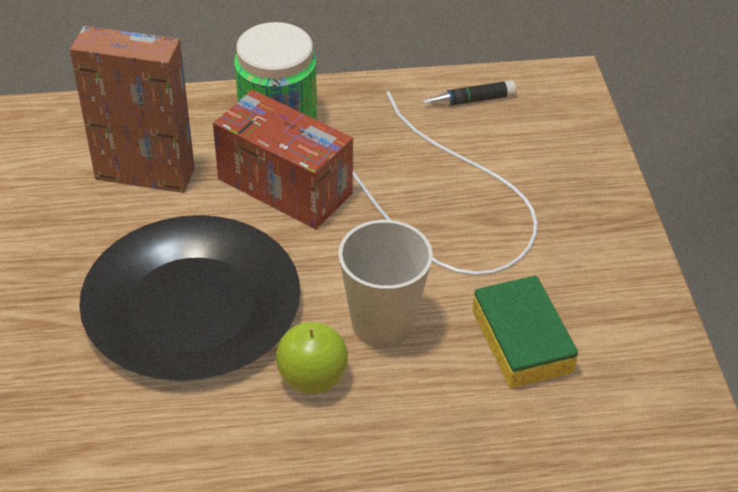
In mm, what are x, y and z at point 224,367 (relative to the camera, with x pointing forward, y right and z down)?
(1068, -124, 103)

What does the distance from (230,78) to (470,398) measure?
177.2 cm

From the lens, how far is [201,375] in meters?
1.060

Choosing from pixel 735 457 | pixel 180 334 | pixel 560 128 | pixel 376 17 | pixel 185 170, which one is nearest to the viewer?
pixel 735 457

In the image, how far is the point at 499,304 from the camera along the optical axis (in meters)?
1.103

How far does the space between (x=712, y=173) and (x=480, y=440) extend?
1.649 m

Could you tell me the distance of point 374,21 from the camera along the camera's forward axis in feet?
9.434

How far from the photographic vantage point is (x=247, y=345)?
108.9 centimetres

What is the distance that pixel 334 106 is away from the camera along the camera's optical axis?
52.35 inches

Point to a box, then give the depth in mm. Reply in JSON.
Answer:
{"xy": [134, 108], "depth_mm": 1164}

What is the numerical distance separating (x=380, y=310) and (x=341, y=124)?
0.313 metres

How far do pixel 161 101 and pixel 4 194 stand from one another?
0.663ft

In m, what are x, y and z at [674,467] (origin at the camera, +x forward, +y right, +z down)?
(1.025, 0.250, 0.182)

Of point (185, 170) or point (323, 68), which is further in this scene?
point (323, 68)

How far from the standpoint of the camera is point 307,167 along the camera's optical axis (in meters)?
1.154

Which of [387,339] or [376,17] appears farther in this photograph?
[376,17]

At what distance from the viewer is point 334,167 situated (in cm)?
117.6

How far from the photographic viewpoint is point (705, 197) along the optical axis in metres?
2.495
